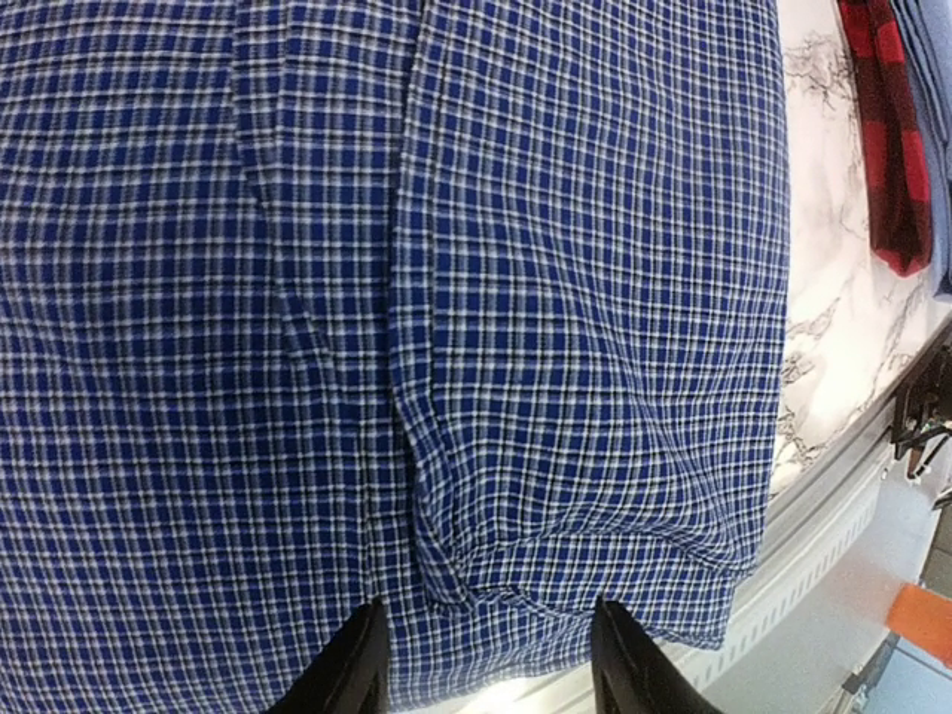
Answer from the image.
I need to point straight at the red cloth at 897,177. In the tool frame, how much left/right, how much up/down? Right: 9.1 inches, up: 3.9 inches.
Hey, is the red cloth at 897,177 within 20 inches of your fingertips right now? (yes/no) Yes.
